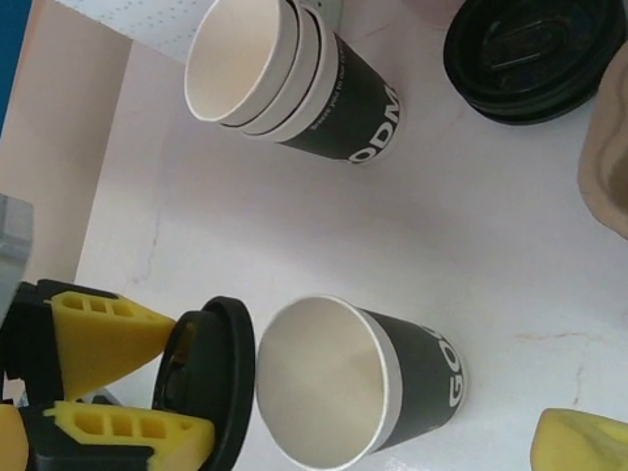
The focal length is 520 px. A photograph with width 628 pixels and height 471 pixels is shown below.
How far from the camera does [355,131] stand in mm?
345

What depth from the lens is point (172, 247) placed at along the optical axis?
1.857ft

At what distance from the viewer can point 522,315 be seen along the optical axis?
1.002 ft

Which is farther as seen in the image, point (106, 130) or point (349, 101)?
point (106, 130)

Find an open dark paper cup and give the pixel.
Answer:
(360, 380)

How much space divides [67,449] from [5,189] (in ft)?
2.149

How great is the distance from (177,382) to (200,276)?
297 millimetres

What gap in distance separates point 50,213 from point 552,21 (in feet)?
2.269

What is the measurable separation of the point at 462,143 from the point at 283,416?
212mm

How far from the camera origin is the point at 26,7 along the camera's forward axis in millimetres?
674

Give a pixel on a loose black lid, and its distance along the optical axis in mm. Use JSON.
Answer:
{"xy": [209, 393], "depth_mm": 203}

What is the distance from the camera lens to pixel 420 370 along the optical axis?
264mm

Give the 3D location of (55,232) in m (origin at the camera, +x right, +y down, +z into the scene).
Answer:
(-0.391, -0.005, 0.748)

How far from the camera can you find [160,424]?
18.5 centimetres

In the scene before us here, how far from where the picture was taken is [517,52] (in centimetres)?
30.8

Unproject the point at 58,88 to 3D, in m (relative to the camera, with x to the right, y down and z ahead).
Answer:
(-0.371, -0.214, 0.719)

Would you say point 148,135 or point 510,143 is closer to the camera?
point 510,143

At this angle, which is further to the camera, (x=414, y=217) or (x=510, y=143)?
(x=414, y=217)

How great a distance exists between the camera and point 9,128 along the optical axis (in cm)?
68.1
